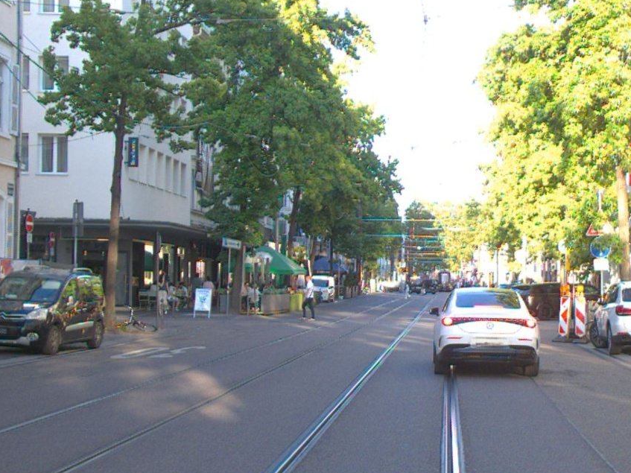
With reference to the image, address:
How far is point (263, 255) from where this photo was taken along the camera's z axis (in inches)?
2639

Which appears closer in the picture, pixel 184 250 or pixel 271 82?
pixel 271 82

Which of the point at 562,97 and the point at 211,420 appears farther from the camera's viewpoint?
the point at 562,97

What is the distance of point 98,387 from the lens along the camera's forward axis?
58.9 feet

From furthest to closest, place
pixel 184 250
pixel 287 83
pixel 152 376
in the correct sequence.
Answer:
1. pixel 184 250
2. pixel 287 83
3. pixel 152 376

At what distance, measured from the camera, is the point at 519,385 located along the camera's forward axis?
718 inches

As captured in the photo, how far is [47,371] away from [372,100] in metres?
54.1

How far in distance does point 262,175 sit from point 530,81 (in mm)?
20013

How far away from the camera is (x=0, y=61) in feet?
129

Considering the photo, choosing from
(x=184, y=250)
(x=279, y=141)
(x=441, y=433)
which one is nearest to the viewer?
(x=441, y=433)

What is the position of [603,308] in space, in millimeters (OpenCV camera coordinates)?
(7414, 1755, 30394)

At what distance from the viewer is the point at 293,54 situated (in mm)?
53238

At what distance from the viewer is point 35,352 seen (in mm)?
27732

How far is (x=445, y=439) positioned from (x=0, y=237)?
29.8 meters

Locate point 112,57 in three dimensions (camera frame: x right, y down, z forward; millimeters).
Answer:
(-5742, -4854, 35682)

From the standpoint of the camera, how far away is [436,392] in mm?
16843

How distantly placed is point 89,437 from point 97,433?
247 mm

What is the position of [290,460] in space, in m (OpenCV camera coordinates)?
(-0.21, 1.84, 10.43)

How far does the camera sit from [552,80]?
37022mm

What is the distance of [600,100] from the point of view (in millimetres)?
33748

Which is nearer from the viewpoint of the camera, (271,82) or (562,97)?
(562,97)

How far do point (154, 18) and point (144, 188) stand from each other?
19749 mm

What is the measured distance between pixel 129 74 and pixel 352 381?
17362 mm
